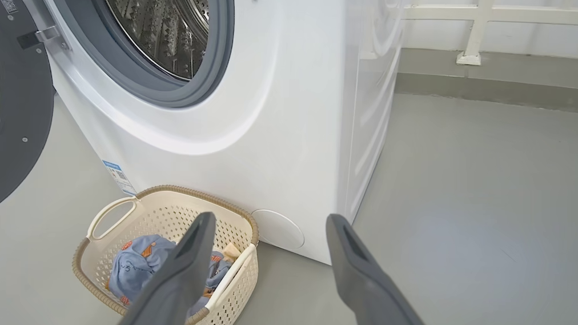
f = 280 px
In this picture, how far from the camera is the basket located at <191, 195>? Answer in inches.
roughly 20.1 inches
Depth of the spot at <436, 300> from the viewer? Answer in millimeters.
roughly 448 millimeters
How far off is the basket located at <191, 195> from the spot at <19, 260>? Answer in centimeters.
roughly 44.6 centimeters
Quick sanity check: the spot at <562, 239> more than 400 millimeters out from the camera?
yes
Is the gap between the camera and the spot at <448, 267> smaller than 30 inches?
yes
